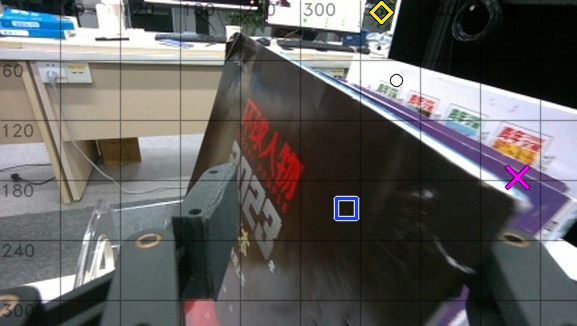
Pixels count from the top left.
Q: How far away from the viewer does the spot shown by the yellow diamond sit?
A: ~3.895 meters.
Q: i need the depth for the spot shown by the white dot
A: ~0.227 meters.
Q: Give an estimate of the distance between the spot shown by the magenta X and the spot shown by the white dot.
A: ~0.117 meters.
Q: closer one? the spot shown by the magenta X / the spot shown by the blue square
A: The spot shown by the blue square.
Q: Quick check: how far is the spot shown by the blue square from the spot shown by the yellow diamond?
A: ~4.485 meters.
